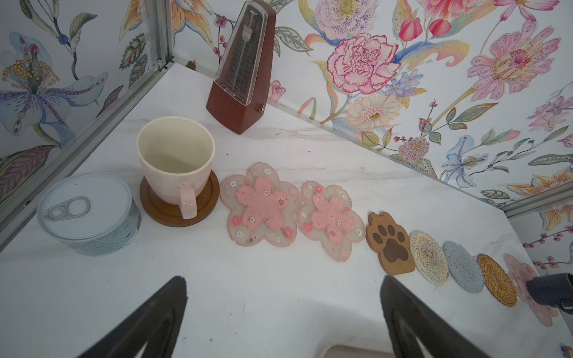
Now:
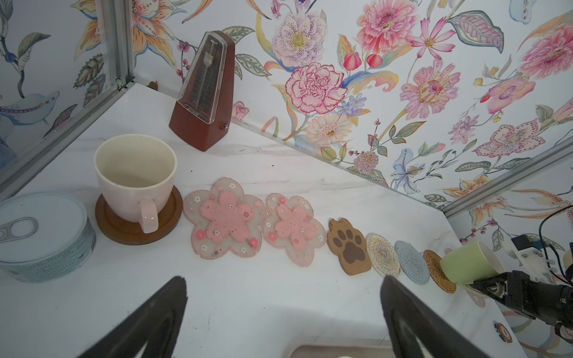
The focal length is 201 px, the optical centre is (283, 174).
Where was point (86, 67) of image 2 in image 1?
[130, 48]
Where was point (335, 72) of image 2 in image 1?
[388, 43]
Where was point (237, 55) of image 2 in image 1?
[277, 27]
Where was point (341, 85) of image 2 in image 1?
[393, 60]
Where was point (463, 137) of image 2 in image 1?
[548, 123]
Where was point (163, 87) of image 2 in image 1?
[201, 67]
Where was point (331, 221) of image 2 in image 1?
[371, 214]
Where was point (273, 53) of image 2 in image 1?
[316, 24]
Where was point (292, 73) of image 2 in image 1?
[336, 47]
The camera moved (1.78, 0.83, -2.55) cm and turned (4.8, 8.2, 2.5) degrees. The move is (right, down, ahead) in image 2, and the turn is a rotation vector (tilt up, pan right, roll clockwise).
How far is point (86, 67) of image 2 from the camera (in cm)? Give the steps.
In image 1: (130, 48)
Lens distortion: small, but non-square pixels can throw off triangulation
Estimated depth: about 39.8 cm
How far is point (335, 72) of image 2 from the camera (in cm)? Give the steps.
In image 1: (388, 43)
Lens distortion: small, but non-square pixels can throw off triangulation
Estimated depth: about 50.4 cm
